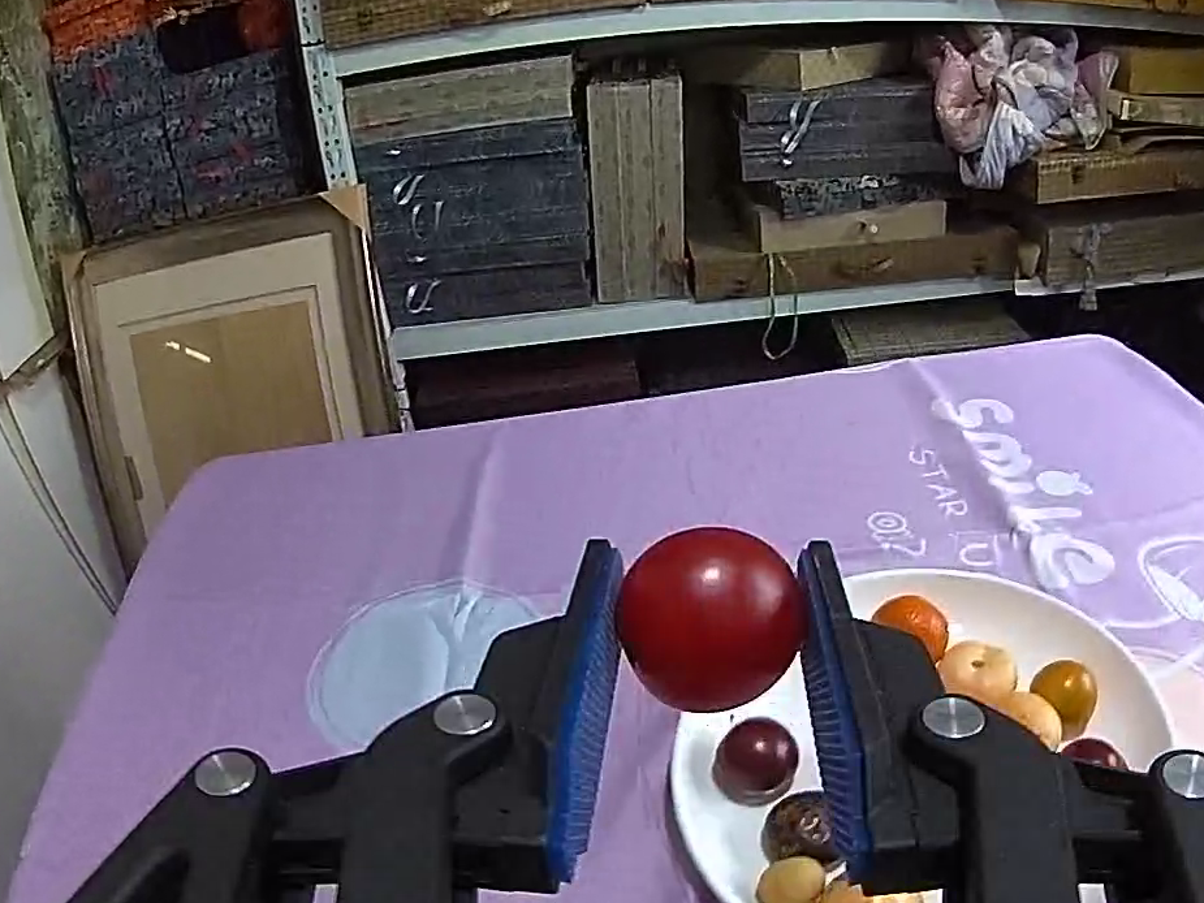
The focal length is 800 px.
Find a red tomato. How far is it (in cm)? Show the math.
Pixel: (710, 605)
Endpoints: (629, 658), (795, 575)
Size in the image = √((795 - 629)² + (658 - 575)²) = 186 px
Real size ≈ 2.7 cm
Distance from the camera = focal length · real size / size in the image = 800 · 2.7 / 186 = 11.6 cm
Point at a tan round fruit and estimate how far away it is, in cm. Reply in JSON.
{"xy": [978, 670], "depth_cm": 39.0}
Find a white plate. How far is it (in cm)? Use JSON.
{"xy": [984, 605], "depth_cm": 44.6}
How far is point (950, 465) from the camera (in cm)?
61.9
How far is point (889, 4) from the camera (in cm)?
124.8
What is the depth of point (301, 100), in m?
1.241
